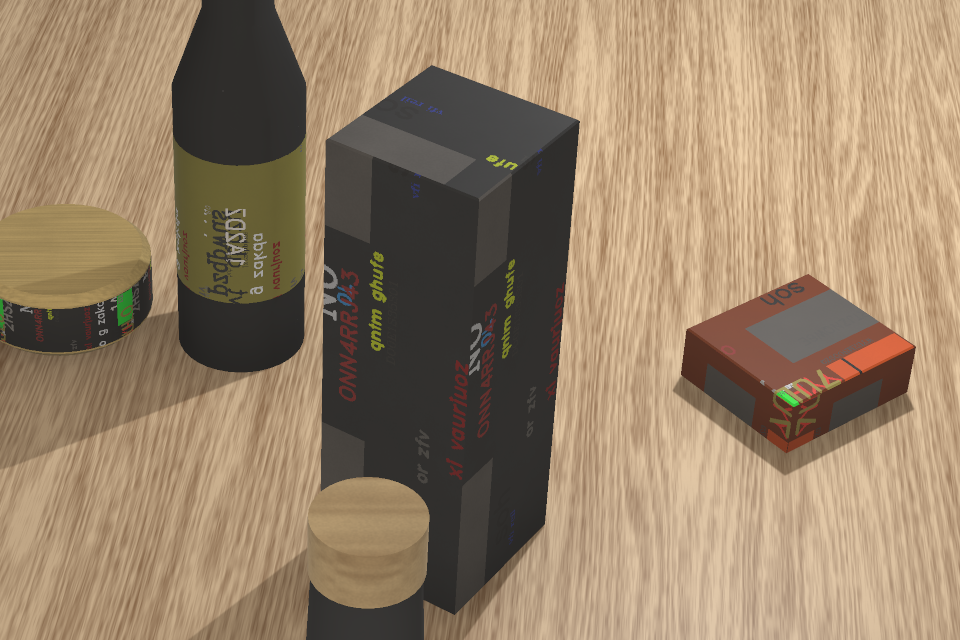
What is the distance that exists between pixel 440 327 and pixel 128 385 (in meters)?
0.245

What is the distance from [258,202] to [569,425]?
0.177m

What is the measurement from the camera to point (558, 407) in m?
1.121

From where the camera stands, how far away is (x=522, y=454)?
1.002 meters

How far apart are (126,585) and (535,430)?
0.183 m

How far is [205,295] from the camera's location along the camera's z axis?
3.637 ft

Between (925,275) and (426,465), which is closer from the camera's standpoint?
(426,465)

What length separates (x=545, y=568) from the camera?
1030 millimetres

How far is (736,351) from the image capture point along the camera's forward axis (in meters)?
1.116

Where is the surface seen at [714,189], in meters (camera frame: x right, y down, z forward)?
(0.125, -0.069, 1.280)

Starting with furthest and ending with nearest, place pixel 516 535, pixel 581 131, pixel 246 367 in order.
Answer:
pixel 581 131, pixel 246 367, pixel 516 535

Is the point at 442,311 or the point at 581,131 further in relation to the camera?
the point at 581,131

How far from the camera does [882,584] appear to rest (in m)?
1.033

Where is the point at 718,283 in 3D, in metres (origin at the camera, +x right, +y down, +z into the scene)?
(0.120, -0.018, 1.210)

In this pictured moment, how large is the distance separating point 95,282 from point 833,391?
0.346m

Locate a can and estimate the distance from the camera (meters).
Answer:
[71, 279], 1.124 meters

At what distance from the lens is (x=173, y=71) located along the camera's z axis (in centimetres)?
135.2

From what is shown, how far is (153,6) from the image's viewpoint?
1411mm
